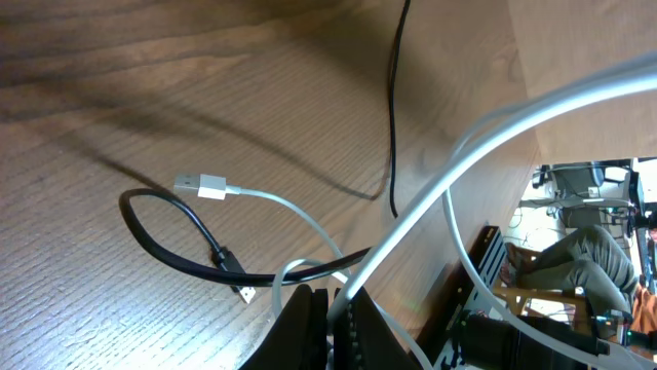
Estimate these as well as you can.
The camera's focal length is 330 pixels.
- When you look at this picture and think about how far things are from the camera, which would you say is nearer, the point at 499,76 or the point at 83,218?
- the point at 83,218
- depth of the point at 543,158
- 0.794 metres
- How distant is the point at 83,218 from the point at 543,158?
- 0.892 metres
- The point at 604,35 nearer to the lens than the point at 332,69?
- no
- Which of the two, the point at 377,181 or the point at 128,135, is further from the camera?
- the point at 377,181
